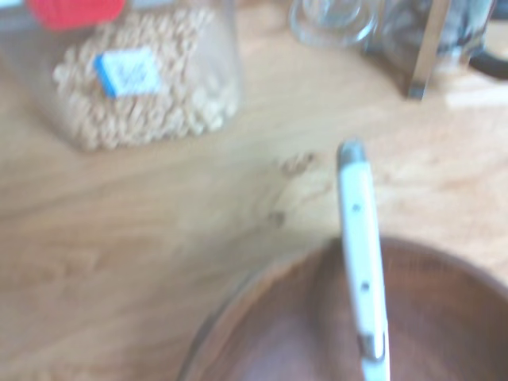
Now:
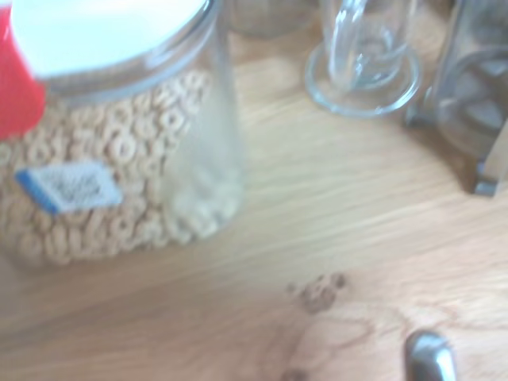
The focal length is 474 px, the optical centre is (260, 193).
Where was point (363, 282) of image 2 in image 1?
[326, 158]
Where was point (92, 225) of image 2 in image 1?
[134, 114]
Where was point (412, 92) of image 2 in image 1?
[369, 29]
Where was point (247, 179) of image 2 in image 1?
[244, 92]
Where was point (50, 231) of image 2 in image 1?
[105, 119]
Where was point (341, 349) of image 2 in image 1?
[309, 199]
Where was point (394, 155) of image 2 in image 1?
[354, 74]
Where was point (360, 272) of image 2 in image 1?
[324, 152]
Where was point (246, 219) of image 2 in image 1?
[243, 119]
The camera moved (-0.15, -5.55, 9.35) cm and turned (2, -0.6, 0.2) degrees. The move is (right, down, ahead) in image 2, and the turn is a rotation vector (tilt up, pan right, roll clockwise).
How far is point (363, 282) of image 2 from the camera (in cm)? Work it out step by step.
Match in image 1: (326, 158)
Lens distortion: small
Corrected for the turn = (326, 158) rotated by (-2, 0.6, -0.2) degrees = (331, 174)
Shift in y = 174 - 282 = -108 px
Pixels from centre = 174 - 193 = -19 px
Depth = (focal length × move down - pixels from centre × move ahead) / shift = (474 × (-5.55) - (-19) × 9.35) / (-108) = (-2630.7 - (-177.65)) / (-108) = -2453.05 / (-108) = 22.7 cm
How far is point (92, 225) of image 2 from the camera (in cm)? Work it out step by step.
Match in image 1: (134, 114)
Lens distortion: small
Corrected for the turn = (134, 114) rotated by (-2, 0.6, -0.2) degrees = (140, 132)
Shift in y = 132 - 225 = -93 px
Pixels from centre = 132 - 193 = -61 px
Depth = (focal length × move down - pixels from centre × move ahead) / shift = (474 × (-5.55) - (-61) × 9.35) / (-93) = (-2630.7 - (-570.35)) / (-93) = -2060.35 / (-93) = 22.2 cm
